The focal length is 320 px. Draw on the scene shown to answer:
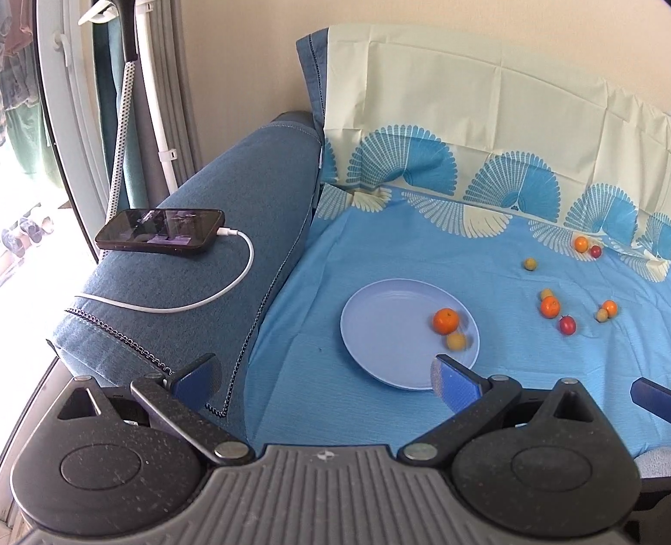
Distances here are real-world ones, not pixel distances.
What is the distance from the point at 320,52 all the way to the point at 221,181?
1.417 feet

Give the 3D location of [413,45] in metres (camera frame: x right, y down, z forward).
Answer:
(0.172, -0.494, 0.555)

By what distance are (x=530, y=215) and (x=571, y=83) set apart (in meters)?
0.362

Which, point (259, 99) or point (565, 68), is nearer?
point (565, 68)

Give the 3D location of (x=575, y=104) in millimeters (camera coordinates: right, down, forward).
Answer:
(575, -405, 526)

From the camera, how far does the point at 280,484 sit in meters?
0.049

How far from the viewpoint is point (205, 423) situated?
6.8cm

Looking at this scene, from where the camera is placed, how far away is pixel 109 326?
0.227 meters

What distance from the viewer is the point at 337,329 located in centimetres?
43.8

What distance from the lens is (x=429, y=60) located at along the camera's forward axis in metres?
0.564

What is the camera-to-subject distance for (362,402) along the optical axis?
35.5 cm

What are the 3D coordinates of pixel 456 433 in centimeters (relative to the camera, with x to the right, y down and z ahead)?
(2.9, 3.8, 6.5)

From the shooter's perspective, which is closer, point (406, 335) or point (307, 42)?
point (406, 335)

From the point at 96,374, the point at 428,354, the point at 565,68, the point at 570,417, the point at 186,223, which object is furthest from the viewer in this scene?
the point at 565,68

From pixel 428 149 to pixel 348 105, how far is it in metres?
0.199

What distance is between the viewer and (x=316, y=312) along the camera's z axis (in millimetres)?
461

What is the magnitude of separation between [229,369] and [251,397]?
2.19 inches

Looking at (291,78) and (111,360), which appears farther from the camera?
(291,78)

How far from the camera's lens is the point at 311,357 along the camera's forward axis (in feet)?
1.310

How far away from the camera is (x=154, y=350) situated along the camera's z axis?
0.236m

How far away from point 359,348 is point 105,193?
0.936 metres

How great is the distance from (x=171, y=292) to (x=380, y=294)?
0.301 meters

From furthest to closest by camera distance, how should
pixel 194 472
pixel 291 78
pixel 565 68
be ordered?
pixel 291 78 → pixel 565 68 → pixel 194 472
